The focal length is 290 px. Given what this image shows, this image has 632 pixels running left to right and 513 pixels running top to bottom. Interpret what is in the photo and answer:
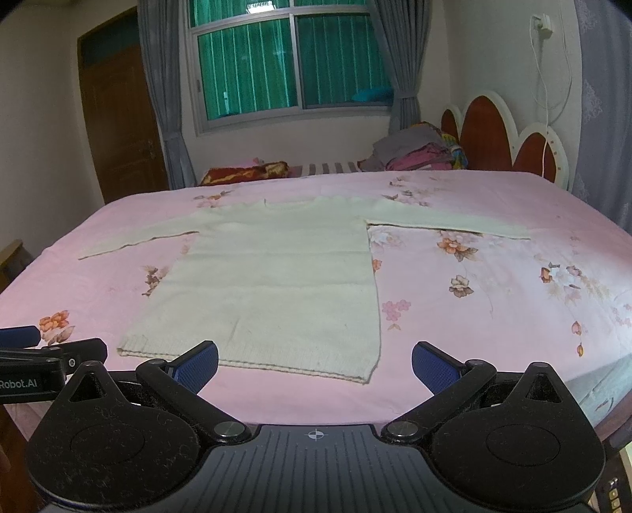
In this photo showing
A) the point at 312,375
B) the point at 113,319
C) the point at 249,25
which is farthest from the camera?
the point at 249,25

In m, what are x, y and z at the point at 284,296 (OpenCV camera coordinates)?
(-0.046, 0.031, 0.409)

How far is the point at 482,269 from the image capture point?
16.85 inches

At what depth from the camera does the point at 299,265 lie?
47.4 cm

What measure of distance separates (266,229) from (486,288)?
1.420ft

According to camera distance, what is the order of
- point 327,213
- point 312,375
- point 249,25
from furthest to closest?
point 249,25, point 327,213, point 312,375

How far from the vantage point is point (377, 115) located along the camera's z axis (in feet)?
6.627

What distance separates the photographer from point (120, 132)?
1.948m

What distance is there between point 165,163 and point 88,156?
3.113 feet

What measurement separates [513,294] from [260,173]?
1617mm

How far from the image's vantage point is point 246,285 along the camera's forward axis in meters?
0.436

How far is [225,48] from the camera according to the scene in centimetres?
174.7

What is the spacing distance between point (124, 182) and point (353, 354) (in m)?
2.790

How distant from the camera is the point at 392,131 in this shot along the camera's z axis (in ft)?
6.683

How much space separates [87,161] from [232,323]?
293.6 centimetres

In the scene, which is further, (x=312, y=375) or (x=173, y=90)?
(x=173, y=90)

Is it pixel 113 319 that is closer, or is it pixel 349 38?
pixel 113 319

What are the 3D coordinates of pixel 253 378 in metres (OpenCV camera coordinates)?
(-0.068, 0.111, 0.294)

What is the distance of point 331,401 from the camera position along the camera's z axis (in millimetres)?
267

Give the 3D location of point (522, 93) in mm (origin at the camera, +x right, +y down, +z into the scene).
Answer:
(1027, -904, 998)

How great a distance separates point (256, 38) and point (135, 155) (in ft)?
4.654

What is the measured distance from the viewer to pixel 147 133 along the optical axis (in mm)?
1977
